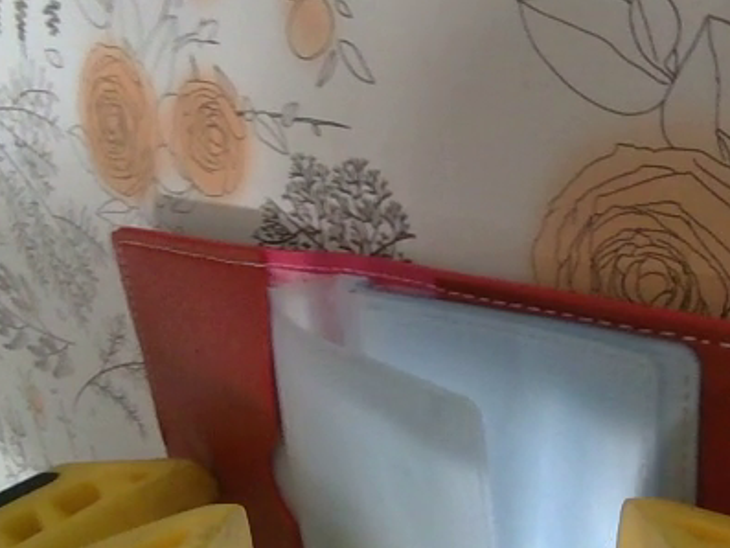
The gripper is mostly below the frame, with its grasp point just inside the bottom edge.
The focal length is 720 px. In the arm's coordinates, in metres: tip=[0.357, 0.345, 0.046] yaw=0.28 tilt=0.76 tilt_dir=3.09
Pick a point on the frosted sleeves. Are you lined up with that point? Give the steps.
Frosted sleeves: pixel (532, 482)
Spot straight below the gripper: (534, 468)
Error right in the image ≈ -0.001 m
Error up in the image ≈ -0.002 m
Image right, in the arm's axes = (cos(yaw), sin(yaw)) = (cos(0.28), sin(0.28)) = (0.961, 0.276)
Image up, in the arm's axes = (-sin(yaw), cos(yaw)) = (-0.276, 0.961)
Move = error right × image right + error up × image up = -0.001 × (0.961, 0.276) + (-0.002) × (-0.276, 0.961) = (0.000, -0.002) m
Goal = tip + move = (0.357, 0.345) + (0.000, -0.002) = (0.357, 0.343) m
Length of the move = √(0.000² + (-0.002)²) = 0.002 m
Lined up (within 0.02 m)? 0.002 < 0.02, so yes
